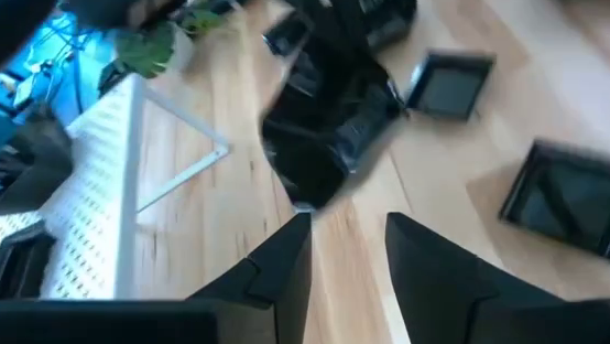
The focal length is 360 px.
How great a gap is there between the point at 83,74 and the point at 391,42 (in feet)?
12.685

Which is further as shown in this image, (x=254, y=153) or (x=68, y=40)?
(x=68, y=40)

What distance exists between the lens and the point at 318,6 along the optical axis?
6.37 inches

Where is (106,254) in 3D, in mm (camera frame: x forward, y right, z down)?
(232, -127, 52)

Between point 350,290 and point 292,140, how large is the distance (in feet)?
0.473

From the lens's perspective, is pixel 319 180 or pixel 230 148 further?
pixel 230 148

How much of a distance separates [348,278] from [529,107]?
7.47 inches

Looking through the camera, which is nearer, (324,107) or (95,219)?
(324,107)

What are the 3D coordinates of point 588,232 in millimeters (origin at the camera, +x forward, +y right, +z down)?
(203, 168, 36)

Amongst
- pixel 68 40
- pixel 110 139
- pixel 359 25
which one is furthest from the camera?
pixel 68 40

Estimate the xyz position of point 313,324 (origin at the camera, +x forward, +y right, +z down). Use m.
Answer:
(0.283, 0.007, 0.121)

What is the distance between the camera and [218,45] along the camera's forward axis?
21.76 inches

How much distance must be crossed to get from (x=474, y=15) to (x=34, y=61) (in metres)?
5.006

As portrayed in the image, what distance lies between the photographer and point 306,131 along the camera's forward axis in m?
0.191

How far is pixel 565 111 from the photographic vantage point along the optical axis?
244 mm

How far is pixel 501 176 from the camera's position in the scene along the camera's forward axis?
0.821 ft

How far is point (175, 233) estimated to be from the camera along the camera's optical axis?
16.59 inches

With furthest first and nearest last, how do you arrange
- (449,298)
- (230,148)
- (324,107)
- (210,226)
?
1. (230,148)
2. (210,226)
3. (324,107)
4. (449,298)

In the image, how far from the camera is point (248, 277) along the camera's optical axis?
6.7 centimetres

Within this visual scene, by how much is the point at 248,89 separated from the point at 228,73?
6.4cm

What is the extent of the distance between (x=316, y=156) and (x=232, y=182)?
0.237 metres

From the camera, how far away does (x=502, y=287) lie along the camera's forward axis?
0.202ft

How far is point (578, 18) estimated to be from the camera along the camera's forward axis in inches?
10.47
